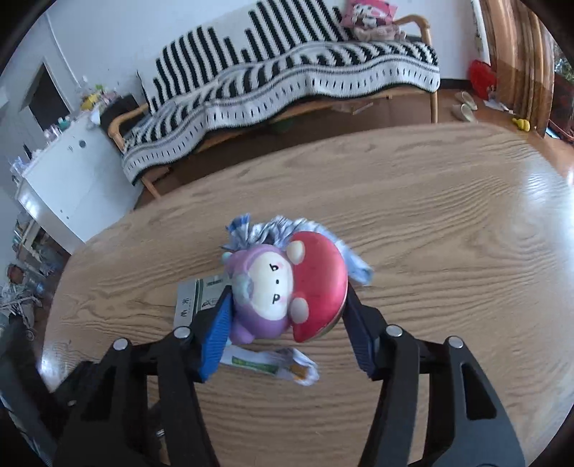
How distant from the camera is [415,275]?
147 mm

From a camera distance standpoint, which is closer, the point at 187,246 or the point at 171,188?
the point at 187,246

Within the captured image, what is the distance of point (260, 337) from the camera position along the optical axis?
0.337ft

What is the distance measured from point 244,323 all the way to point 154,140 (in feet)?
3.512

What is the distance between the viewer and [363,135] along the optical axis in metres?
0.273

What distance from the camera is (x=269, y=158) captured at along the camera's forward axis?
0.304 meters

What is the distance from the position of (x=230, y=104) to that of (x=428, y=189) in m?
0.826

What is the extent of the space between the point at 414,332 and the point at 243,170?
0.287m

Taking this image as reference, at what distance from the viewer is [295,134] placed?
1239 millimetres

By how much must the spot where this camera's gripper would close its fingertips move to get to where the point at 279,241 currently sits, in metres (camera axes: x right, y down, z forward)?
(-0.008, -0.032, 0.048)

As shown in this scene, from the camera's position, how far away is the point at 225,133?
2.739 ft

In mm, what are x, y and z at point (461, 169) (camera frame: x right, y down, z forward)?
(199, -76, 186)

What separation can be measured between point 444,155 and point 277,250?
0.242m

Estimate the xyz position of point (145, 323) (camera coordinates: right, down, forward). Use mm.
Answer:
(-164, 101, 200)

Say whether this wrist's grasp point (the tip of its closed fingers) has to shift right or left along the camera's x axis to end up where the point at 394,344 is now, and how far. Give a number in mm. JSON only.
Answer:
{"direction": "right", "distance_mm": 38}

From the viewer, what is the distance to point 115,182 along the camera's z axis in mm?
1267

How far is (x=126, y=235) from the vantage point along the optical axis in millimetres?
333

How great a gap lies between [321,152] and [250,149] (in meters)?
1.135

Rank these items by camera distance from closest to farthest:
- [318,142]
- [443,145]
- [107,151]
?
[443,145] < [318,142] < [107,151]

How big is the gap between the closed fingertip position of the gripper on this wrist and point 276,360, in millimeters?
49

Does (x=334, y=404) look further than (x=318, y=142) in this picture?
No

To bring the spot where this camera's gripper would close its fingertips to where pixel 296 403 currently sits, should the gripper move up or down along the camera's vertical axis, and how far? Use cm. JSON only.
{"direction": "down", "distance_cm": 7.8}

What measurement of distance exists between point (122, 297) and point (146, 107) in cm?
147.2

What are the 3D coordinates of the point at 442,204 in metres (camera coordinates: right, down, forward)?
(0.147, -0.029, 0.172)

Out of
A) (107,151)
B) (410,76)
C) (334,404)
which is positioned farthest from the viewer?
(107,151)

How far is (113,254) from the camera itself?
1.031ft

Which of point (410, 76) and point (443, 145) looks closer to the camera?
point (443, 145)
